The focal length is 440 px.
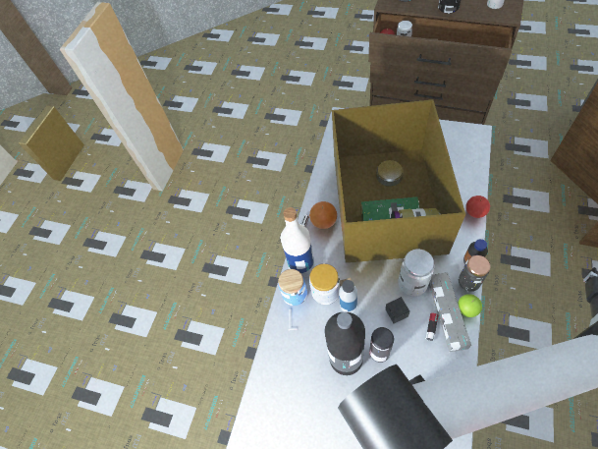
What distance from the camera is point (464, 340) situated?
1097 millimetres

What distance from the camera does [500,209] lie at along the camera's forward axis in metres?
2.127

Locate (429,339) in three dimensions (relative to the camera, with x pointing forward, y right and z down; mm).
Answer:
(1133, 339, 298)

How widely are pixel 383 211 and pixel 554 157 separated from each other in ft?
4.711

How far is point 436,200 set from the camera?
1.326 m

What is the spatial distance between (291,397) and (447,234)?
1.919 feet

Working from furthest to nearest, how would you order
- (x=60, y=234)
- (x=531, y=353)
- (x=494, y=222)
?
(x=60, y=234), (x=494, y=222), (x=531, y=353)

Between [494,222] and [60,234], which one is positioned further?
[60,234]

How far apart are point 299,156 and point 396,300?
1.416 metres

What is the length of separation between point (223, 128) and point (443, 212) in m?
1.686

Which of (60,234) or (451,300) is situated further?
(60,234)

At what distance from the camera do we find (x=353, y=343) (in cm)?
91.1

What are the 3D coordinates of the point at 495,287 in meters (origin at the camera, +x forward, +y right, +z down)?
(1.933, 0.871, 0.278)

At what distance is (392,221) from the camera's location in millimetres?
1088

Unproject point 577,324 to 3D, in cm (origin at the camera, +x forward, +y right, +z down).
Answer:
(181.5, 116.2, 41.7)

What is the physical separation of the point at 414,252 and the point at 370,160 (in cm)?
44.7

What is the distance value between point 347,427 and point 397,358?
213mm

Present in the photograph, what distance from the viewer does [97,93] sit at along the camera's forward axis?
71.07 inches

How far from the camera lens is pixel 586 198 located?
6.918ft

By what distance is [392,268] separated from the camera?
4.122 ft

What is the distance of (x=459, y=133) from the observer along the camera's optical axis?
1.484 m

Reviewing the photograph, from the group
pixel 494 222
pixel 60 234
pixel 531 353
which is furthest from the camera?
pixel 60 234
